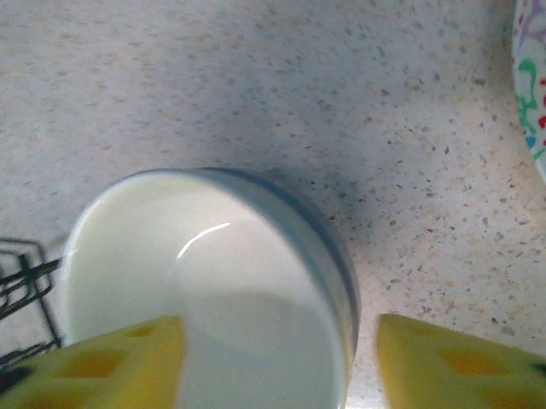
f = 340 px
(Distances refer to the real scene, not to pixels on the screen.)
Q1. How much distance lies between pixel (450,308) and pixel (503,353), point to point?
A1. ~108 mm

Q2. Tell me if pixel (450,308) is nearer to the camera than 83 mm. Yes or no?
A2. no

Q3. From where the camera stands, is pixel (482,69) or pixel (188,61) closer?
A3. pixel (482,69)

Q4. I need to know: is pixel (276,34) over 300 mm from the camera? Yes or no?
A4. no

